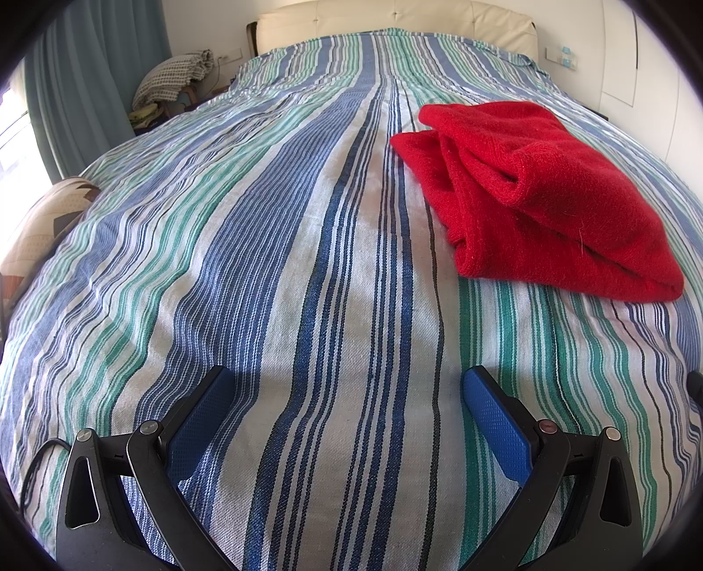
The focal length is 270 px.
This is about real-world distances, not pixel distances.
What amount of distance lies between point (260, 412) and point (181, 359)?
0.148 ft

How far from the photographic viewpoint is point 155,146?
0.425 metres

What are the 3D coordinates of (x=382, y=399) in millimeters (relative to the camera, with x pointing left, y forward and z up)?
(-12, 88, -37)

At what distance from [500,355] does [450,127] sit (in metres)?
0.151

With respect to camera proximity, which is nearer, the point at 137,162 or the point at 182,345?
the point at 182,345

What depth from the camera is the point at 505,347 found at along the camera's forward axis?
0.328ft

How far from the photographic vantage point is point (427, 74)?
0.721m

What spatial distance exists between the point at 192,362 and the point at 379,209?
125mm

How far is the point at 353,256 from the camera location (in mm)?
127

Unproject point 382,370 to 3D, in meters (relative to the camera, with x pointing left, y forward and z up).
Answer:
(-0.012, 0.094, -0.028)

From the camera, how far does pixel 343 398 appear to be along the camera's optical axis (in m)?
0.087

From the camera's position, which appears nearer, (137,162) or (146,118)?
(137,162)

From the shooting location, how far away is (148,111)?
115.5 centimetres

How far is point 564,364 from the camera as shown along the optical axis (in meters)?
0.090

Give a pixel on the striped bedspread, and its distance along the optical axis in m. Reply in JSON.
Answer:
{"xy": [273, 271], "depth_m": 0.125}

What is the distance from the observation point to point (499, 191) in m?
0.106

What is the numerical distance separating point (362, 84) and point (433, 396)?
0.722 meters

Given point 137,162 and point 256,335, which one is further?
point 137,162

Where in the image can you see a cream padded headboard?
[396,22]
